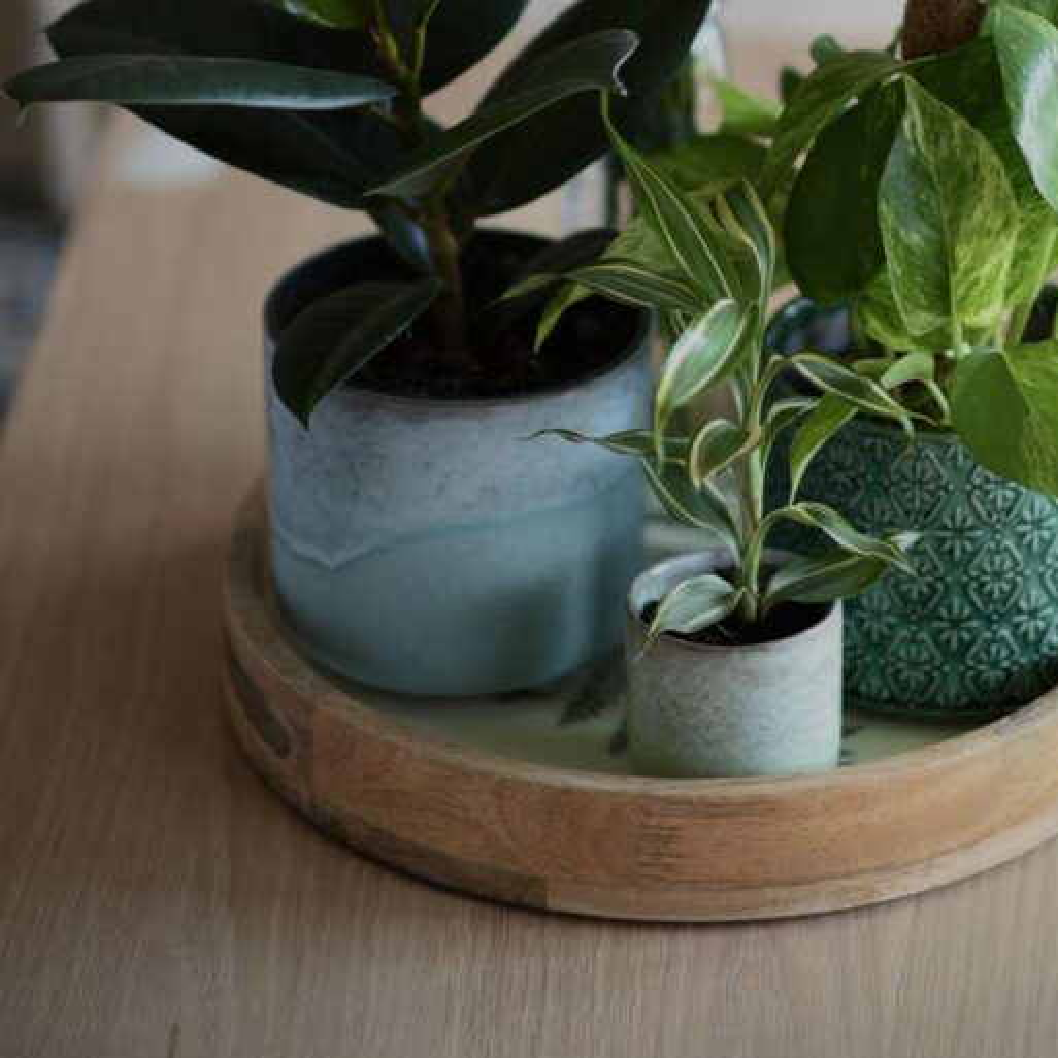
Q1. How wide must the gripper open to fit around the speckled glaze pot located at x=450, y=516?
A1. 0.15 m

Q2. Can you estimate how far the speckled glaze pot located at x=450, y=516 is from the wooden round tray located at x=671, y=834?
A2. 0.14 m

